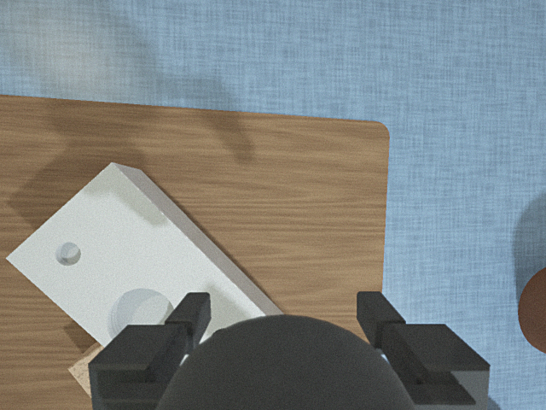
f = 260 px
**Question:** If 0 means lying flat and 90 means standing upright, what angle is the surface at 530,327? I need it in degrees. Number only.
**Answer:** 90

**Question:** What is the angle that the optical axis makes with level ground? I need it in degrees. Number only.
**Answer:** 84

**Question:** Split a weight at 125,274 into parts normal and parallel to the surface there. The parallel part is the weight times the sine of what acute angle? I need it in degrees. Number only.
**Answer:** 0

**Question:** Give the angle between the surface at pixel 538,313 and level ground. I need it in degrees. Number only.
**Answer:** 90

